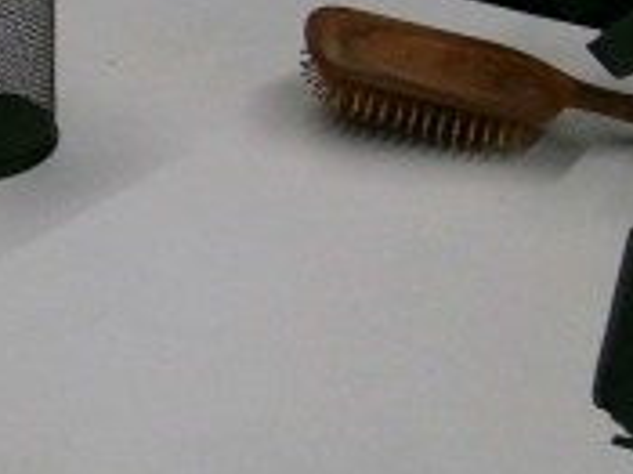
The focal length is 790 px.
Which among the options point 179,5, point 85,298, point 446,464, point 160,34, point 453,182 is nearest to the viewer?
point 446,464

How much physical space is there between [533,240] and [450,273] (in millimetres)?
52

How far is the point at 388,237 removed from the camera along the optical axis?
1.135ft

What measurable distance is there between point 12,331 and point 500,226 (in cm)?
21.7

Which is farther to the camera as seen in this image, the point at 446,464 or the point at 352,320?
the point at 352,320

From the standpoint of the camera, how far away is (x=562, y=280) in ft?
1.12

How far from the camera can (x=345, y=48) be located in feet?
1.33

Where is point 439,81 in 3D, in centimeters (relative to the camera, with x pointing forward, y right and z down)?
(39.7, 5.7, -7.5)

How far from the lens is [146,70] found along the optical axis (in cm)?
45.5

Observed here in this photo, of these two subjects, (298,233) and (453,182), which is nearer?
(298,233)

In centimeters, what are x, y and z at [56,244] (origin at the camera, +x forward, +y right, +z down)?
(30.4, -10.4, 0.3)

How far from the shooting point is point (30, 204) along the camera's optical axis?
323 millimetres

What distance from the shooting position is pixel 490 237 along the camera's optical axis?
359 millimetres

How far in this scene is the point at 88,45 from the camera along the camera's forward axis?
1.554 feet

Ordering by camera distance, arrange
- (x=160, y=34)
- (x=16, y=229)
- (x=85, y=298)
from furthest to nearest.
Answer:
(x=160, y=34) > (x=16, y=229) > (x=85, y=298)

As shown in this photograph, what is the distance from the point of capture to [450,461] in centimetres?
24.9

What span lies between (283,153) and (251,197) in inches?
1.86

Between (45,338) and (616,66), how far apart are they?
286 mm

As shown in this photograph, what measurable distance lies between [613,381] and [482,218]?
0.28 meters

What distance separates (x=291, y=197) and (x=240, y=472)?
0.522ft

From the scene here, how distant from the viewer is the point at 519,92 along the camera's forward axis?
1.317ft

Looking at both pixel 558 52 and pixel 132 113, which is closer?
pixel 132 113

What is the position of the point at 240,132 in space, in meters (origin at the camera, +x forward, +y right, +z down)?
(0.405, -0.040, -0.054)
